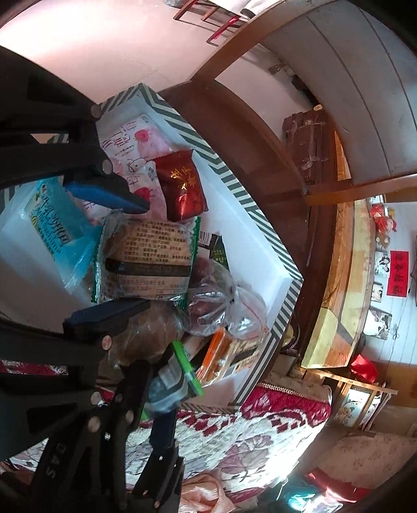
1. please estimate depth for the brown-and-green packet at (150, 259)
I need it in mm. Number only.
109
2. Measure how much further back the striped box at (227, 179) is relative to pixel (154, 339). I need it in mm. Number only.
58
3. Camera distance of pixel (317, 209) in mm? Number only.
597
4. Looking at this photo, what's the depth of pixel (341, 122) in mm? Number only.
189
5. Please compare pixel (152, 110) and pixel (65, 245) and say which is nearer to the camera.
pixel (65, 245)
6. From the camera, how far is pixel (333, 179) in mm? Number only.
568
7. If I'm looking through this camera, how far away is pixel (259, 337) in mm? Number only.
202
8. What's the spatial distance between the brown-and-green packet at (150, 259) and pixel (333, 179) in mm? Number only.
762
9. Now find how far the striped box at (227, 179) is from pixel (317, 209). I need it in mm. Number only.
576
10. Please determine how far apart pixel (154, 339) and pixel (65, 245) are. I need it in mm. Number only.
90
